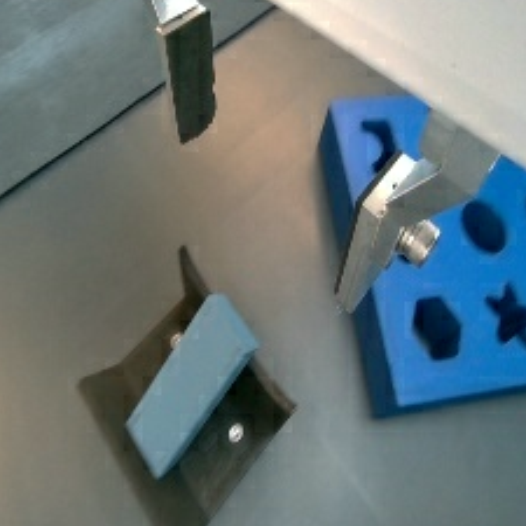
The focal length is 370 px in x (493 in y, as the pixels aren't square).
the block at (216, 344) width, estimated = 4.4cm
